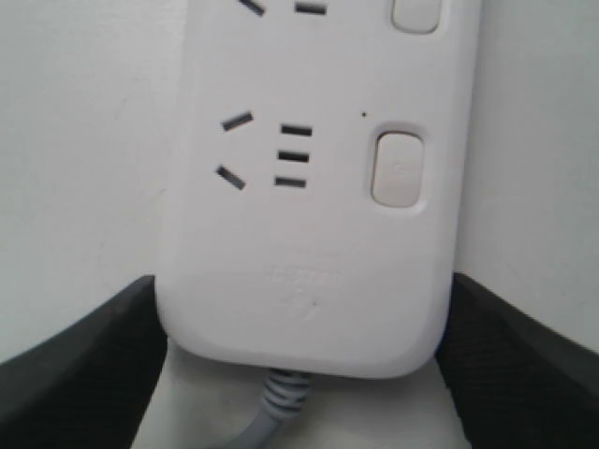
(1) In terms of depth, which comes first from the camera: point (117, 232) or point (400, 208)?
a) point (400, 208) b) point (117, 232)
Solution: a) point (400, 208)
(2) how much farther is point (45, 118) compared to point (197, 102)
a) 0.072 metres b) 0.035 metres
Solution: b) 0.035 metres
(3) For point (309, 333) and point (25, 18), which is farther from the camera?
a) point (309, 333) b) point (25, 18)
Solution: b) point (25, 18)
